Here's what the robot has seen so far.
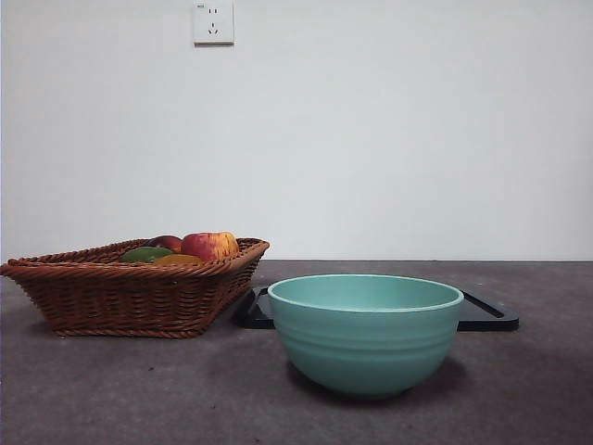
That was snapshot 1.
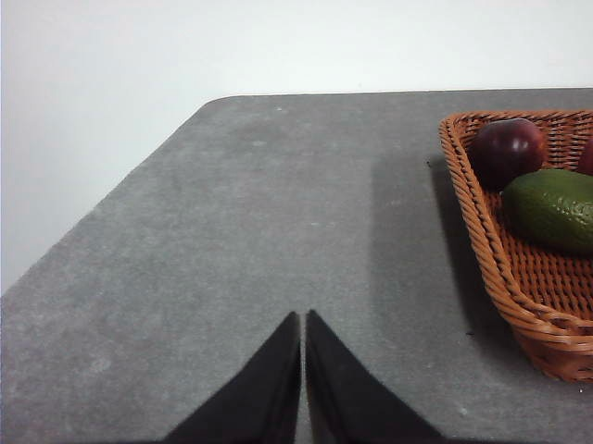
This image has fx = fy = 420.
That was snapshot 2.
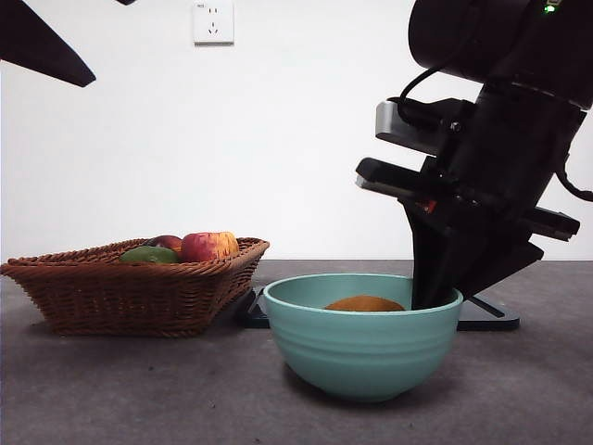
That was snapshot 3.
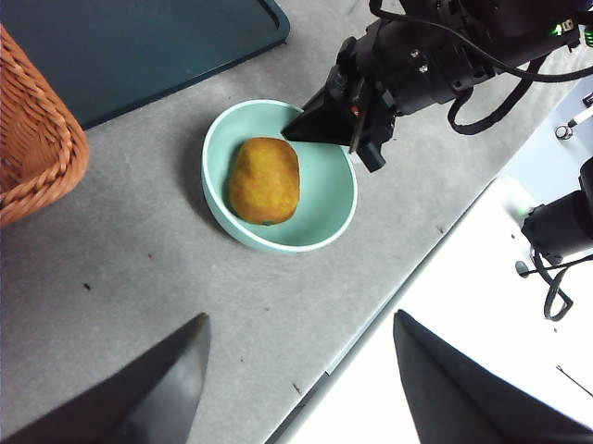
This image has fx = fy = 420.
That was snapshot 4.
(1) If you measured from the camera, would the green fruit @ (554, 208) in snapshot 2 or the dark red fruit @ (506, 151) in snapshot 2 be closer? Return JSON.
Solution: {"result": "green fruit"}
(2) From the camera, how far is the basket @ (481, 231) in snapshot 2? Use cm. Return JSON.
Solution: {"result_cm": 24.8}
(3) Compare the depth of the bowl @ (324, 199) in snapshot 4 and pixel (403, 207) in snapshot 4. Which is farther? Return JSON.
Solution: {"result": "pixel (403, 207) in snapshot 4"}
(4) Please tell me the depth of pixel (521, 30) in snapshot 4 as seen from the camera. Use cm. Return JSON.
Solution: {"result_cm": 23.1}
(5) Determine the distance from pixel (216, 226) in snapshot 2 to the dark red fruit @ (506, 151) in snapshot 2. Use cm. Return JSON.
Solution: {"result_cm": 25.9}
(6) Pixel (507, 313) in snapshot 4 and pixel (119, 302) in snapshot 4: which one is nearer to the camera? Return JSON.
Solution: {"result": "pixel (119, 302) in snapshot 4"}
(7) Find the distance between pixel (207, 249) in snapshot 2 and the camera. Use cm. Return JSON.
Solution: {"result_cm": 35.6}
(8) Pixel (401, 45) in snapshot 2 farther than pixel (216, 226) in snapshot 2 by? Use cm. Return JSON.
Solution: {"result_cm": 27.1}
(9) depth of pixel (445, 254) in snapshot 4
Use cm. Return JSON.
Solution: {"result_cm": 41.5}
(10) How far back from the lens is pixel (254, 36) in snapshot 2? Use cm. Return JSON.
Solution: {"result_cm": 66.7}
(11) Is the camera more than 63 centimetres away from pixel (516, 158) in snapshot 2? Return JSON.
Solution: {"result": false}
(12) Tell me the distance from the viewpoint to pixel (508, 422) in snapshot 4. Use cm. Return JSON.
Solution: {"result_cm": 6.9}
